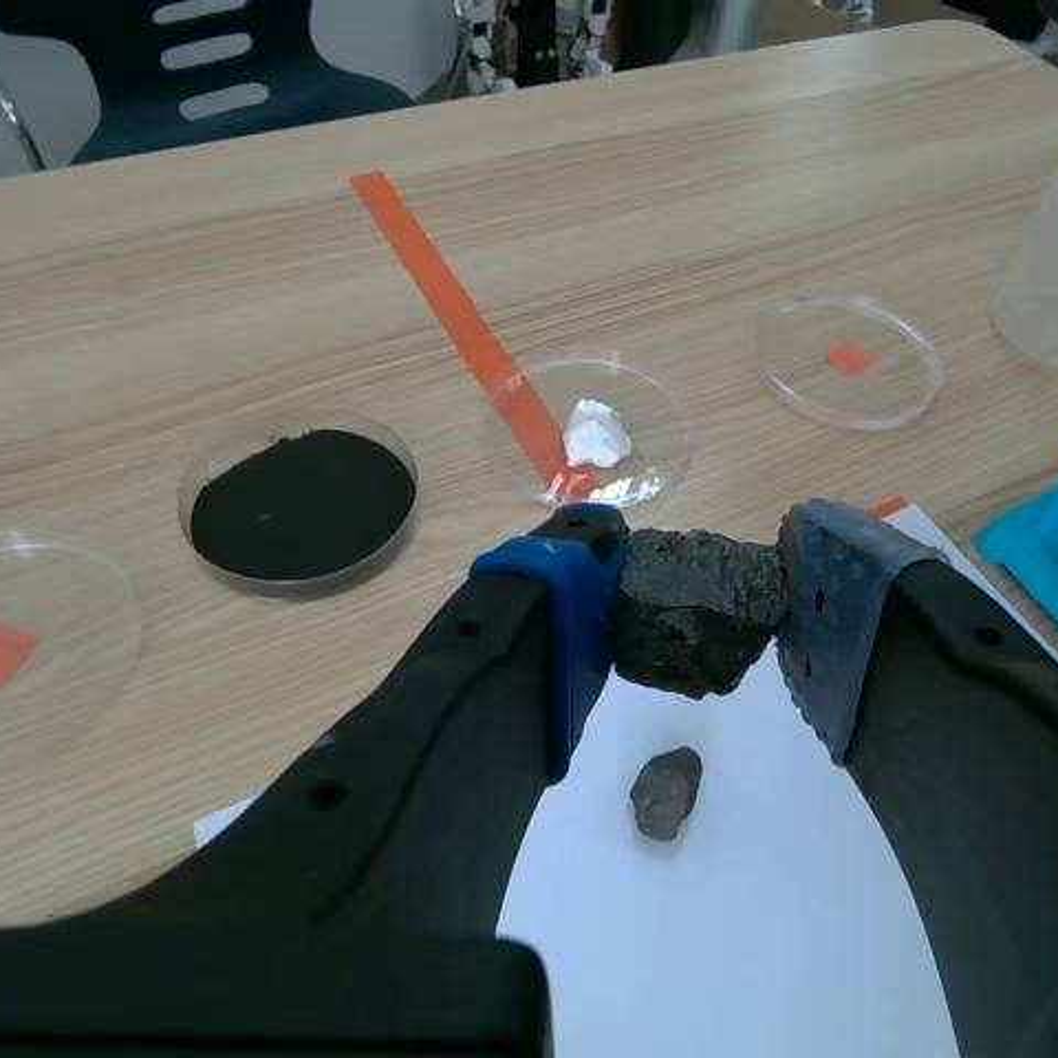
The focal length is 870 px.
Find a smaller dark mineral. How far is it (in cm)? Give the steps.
Position in the image: (666, 792)
Opposite edges: (643, 836), (688, 747)
Size in pixels = sqrt((688 - 643)**2 + (836 - 747)**2) = 100 px
Physical size ~ 3.0 cm
Depth = focal length * physical size / size in pixels = 870 * 3.0 / 100 = 26.1 cm
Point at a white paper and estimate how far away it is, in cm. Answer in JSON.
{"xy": [772, 907], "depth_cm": 26.2}
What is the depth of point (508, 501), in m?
0.348
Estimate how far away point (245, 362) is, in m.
0.381
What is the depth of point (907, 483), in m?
0.377
